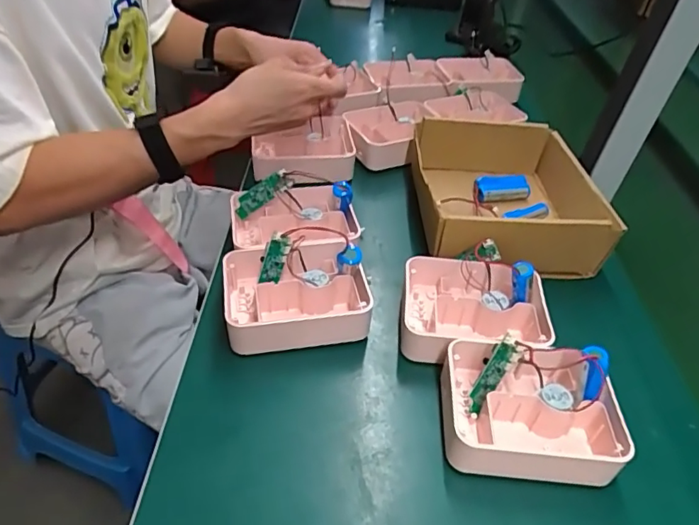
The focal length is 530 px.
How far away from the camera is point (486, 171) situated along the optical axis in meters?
0.697

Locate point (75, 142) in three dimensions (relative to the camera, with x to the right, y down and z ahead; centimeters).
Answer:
(-25.9, -11.4, 50.4)

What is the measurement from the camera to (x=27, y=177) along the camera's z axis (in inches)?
19.26

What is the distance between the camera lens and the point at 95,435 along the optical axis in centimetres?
105.6

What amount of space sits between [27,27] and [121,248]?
1.007ft

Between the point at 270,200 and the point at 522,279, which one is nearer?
the point at 522,279

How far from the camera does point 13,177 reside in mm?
482

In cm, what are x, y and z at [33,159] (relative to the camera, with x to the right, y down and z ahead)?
(-29.0, -9.5, 48.9)

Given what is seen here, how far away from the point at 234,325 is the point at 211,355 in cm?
4.4

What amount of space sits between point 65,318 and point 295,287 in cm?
37.5

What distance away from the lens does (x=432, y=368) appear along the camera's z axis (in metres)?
0.467

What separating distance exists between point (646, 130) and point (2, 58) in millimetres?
625

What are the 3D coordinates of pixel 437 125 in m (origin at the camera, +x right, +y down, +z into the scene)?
(0.111, -0.172, 0.667)

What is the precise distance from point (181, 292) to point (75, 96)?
269 mm

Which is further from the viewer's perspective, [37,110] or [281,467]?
[37,110]

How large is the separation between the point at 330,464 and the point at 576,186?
1.368 ft

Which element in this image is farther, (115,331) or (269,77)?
(115,331)

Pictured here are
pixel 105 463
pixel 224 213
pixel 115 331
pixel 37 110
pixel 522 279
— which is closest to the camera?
pixel 522 279

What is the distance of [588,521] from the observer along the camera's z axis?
1.238 ft

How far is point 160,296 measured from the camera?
0.704m

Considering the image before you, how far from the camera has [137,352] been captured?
0.657 m

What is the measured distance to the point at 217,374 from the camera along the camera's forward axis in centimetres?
45.2

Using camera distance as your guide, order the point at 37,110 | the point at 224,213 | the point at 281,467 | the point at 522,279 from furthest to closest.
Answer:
the point at 224,213, the point at 37,110, the point at 522,279, the point at 281,467
